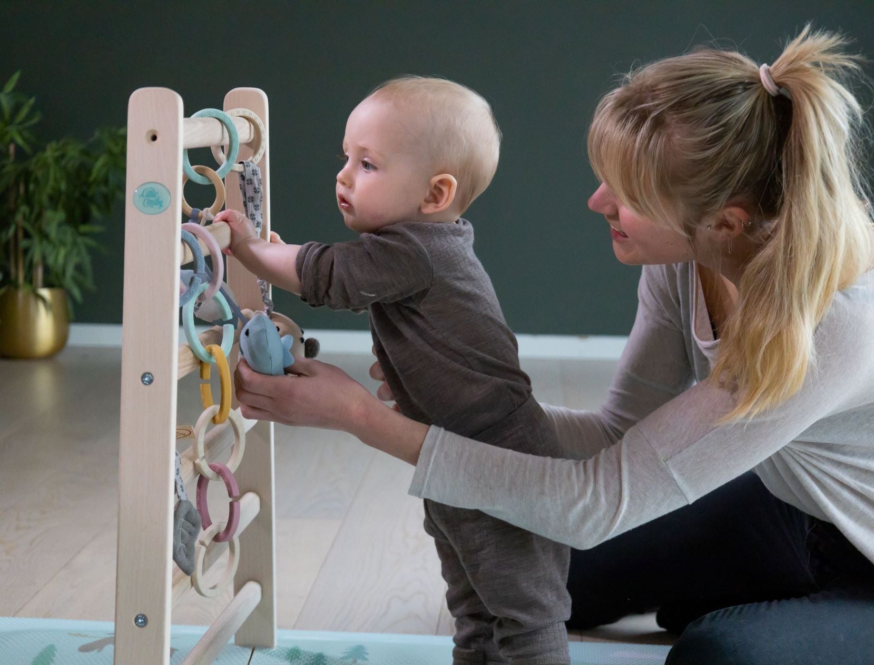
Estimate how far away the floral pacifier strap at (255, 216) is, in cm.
129.9
